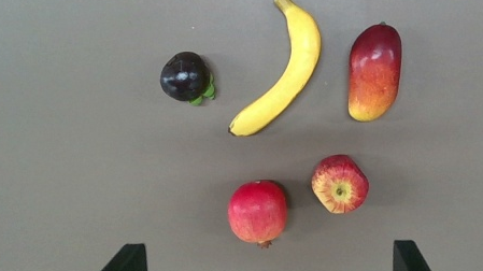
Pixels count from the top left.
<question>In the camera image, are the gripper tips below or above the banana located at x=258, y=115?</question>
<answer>below</answer>
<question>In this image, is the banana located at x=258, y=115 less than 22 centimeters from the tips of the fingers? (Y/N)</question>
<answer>N</answer>
